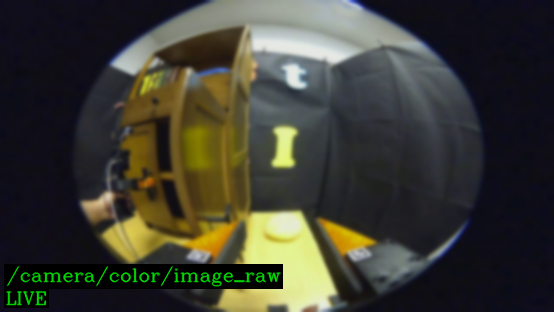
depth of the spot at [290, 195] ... 62.7 cm
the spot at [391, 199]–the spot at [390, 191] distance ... 3.4 cm
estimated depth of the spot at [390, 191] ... 36.2 cm
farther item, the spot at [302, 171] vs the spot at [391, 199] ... The spot at [302, 171]
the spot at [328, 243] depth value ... 8.5 cm
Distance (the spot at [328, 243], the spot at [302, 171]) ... 55.4 cm
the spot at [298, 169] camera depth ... 62.8 cm
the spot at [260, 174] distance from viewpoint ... 57.3 cm
